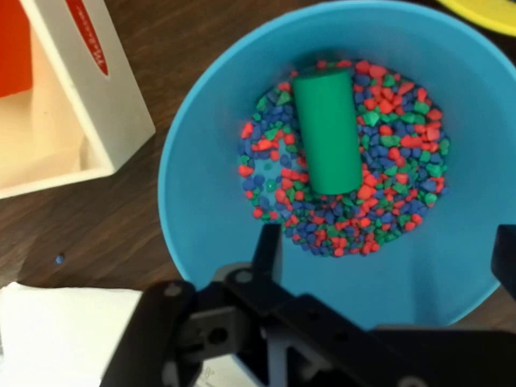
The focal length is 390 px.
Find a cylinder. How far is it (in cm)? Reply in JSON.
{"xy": [322, 87], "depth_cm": 18.8}
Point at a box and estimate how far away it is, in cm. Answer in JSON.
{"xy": [55, 135], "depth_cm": 21.8}
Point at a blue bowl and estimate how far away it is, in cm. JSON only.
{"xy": [423, 281], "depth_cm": 22.9}
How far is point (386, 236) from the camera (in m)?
0.254
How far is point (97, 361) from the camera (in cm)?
28.2
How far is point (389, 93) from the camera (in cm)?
21.3
